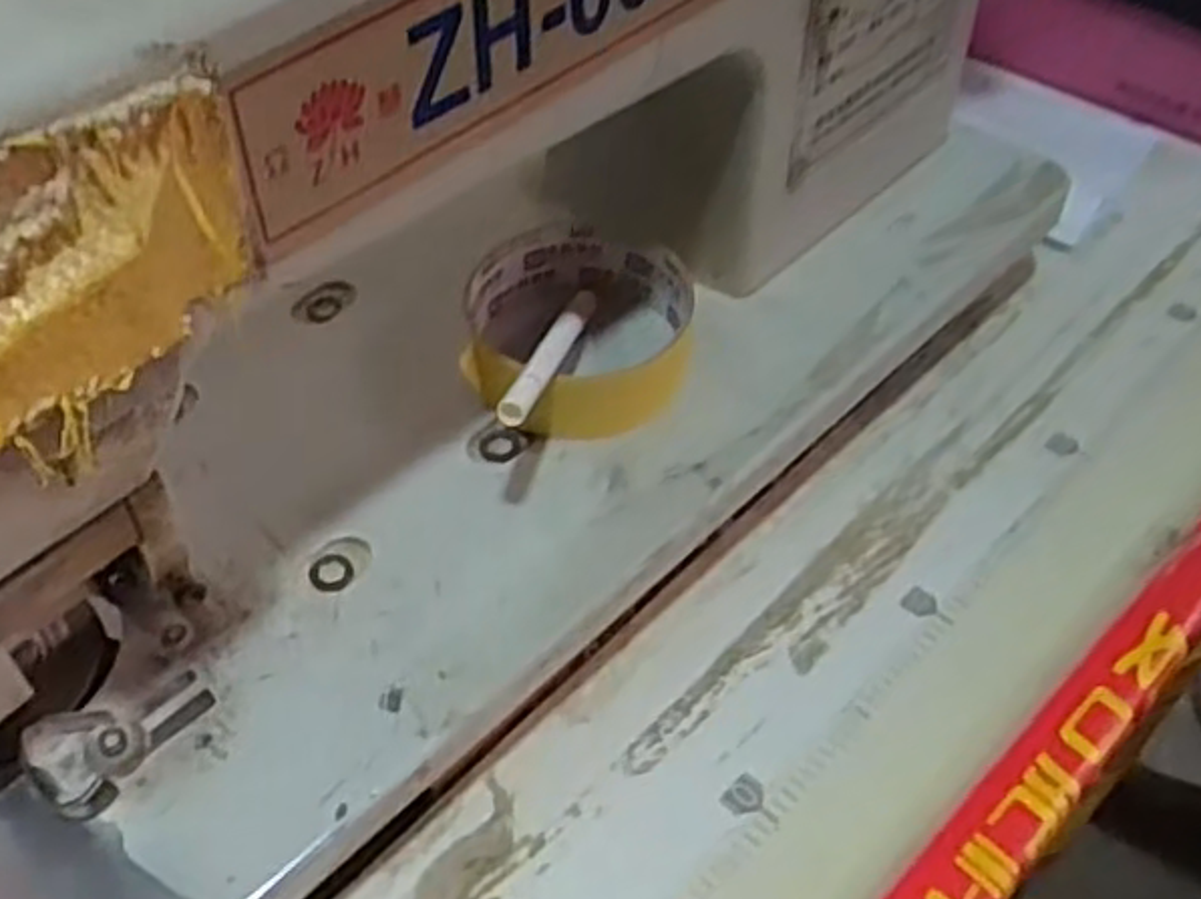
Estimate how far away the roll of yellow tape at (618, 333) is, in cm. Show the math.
Edge pixels: (464, 311), (694, 311)
Actual size: about 8.3 cm
Size in the image = 694 - 464 = 230 px
Focal length: about 1200 px
Depth = focal length * actual size / size in the image = 1200 * 8.3 / 230 = 43.3 cm
